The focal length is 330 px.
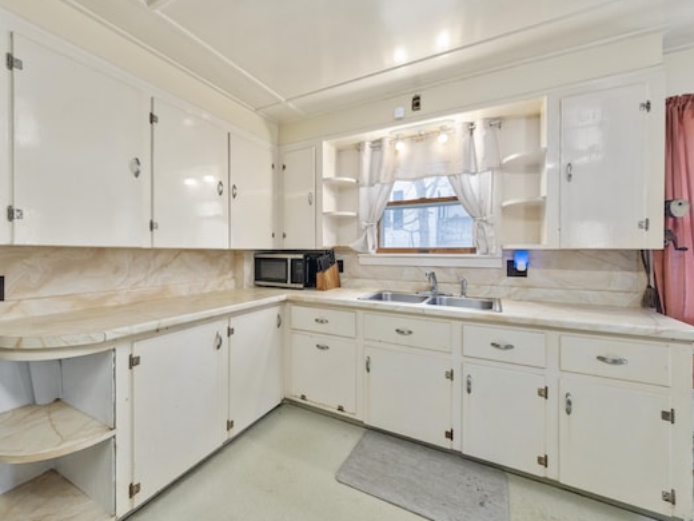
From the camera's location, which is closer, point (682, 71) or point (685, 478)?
point (685, 478)

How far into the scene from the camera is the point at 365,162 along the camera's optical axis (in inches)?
118

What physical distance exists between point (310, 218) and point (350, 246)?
0.45 meters

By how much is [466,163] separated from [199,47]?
2.02 metres

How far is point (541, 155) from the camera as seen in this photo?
92.4 inches

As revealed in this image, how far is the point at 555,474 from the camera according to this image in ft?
6.27

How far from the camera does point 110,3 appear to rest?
1.54 metres

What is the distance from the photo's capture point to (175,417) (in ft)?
5.67

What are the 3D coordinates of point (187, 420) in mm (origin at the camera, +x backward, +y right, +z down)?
(-1803, -905, 897)

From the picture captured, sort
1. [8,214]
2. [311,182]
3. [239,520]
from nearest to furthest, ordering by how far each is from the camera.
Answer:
[8,214] → [239,520] → [311,182]

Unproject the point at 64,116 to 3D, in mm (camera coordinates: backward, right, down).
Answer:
(-1479, -1373, -697)

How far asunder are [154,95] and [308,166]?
1373mm

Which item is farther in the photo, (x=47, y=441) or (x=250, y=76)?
(x=250, y=76)

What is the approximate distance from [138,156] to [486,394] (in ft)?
8.13

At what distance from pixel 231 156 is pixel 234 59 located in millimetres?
695

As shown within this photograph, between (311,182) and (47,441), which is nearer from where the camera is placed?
(47,441)

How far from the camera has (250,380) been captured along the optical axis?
2.30 metres

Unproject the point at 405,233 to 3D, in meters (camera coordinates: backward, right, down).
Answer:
(-3.01, 0.50, -0.25)

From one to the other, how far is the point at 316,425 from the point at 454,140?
246 cm

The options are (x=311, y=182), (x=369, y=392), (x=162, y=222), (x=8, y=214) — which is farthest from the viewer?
(x=311, y=182)

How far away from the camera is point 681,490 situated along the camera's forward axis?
5.59 ft

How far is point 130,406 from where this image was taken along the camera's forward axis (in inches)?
59.1

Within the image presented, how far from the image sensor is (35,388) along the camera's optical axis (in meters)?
1.65
